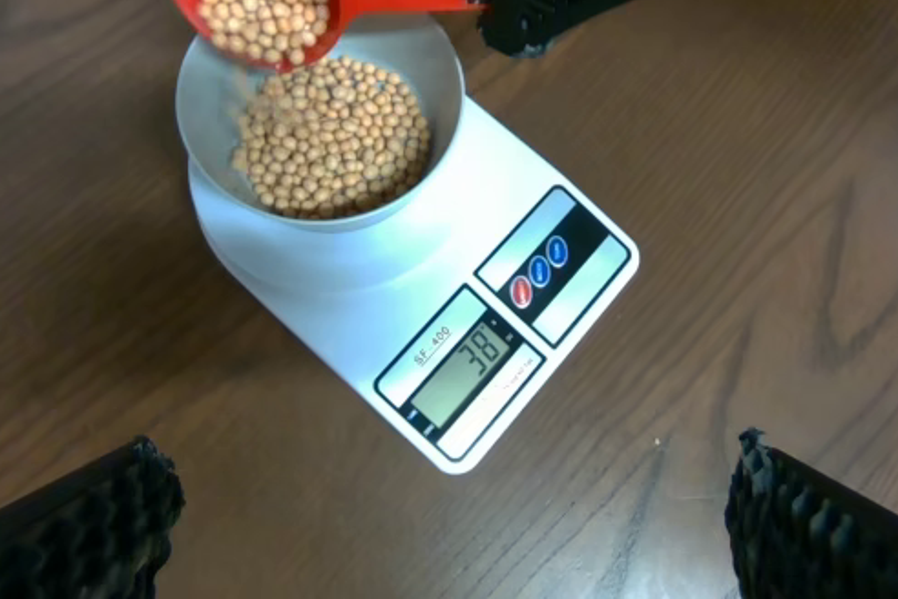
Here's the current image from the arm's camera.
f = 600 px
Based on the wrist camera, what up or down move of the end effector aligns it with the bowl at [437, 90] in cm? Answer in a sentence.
In the eye-in-hand camera, the up/down gap between the gripper's aim and the bowl at [437, 90] is 2.5 cm up.
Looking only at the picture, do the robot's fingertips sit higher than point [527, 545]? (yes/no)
Yes.
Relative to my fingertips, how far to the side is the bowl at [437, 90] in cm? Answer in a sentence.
The lateral shift required before the jaws line up with the bowl at [437, 90] is 0.8 cm left.
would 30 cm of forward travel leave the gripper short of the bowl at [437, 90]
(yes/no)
no
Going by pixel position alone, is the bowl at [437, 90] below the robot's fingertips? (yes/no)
No.
